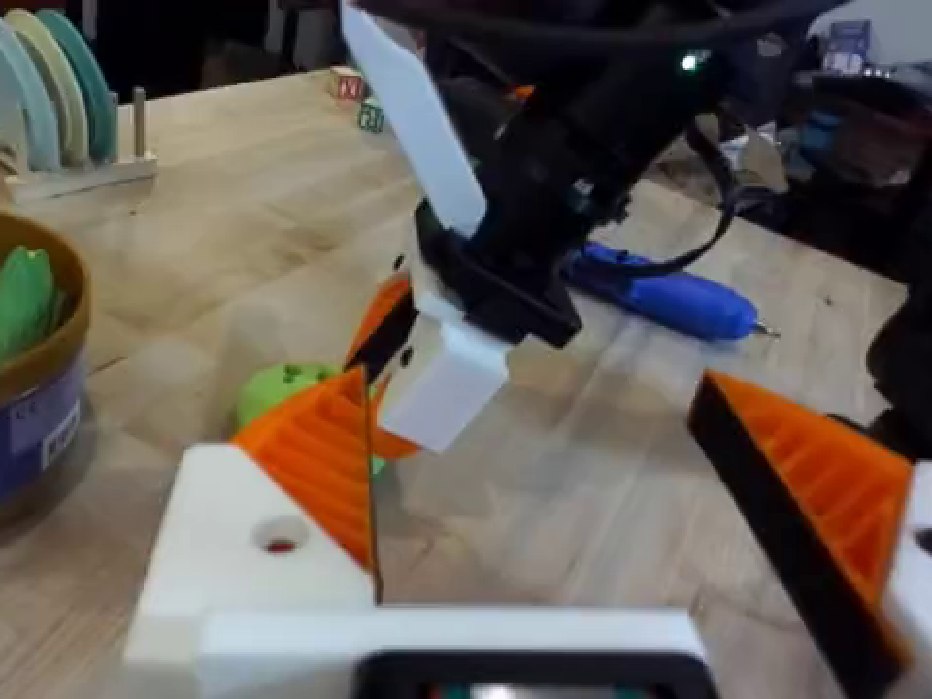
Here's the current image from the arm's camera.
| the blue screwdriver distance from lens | 57.7 cm |
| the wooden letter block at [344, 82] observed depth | 90.8 cm |
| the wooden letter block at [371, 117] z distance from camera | 82.8 cm |
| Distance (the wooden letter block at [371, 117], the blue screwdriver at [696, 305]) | 43.6 cm |
